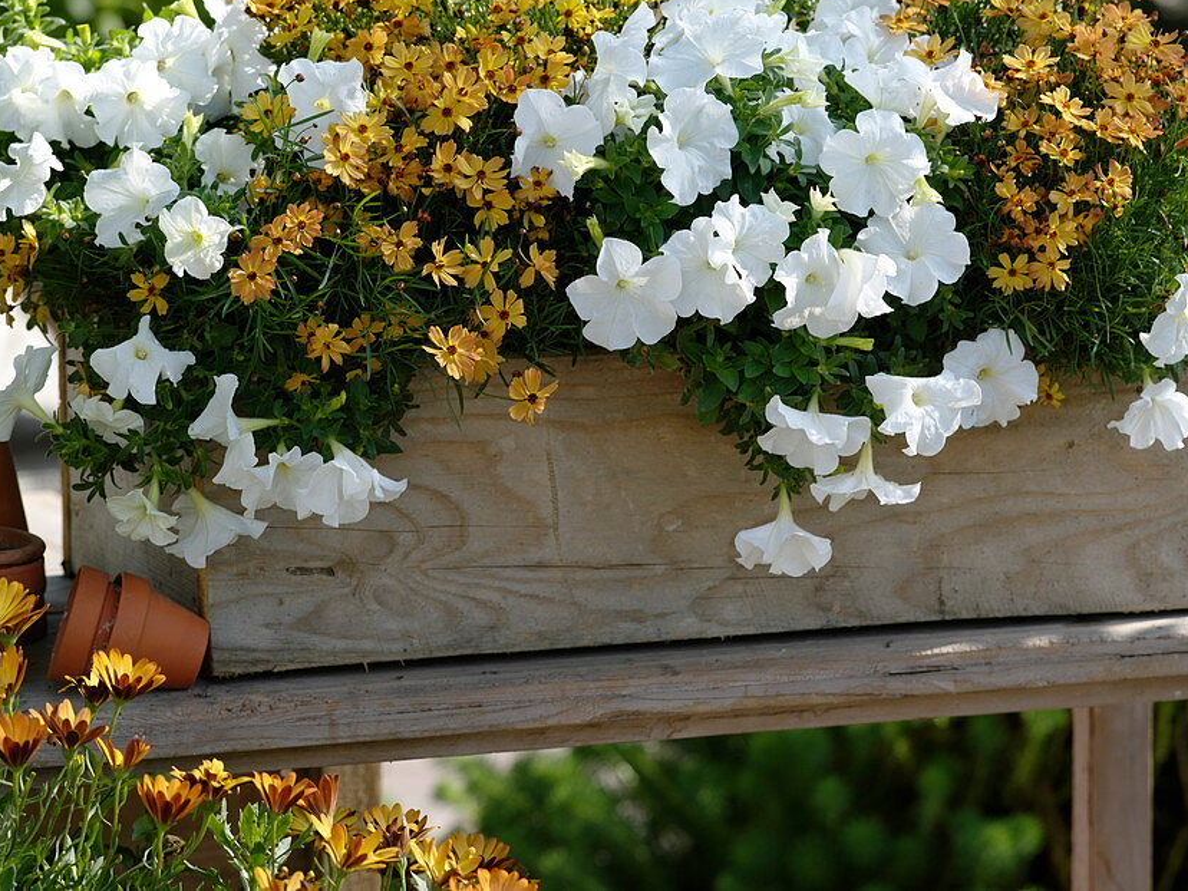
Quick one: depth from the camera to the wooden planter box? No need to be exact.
5 feet
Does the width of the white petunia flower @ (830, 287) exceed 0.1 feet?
yes
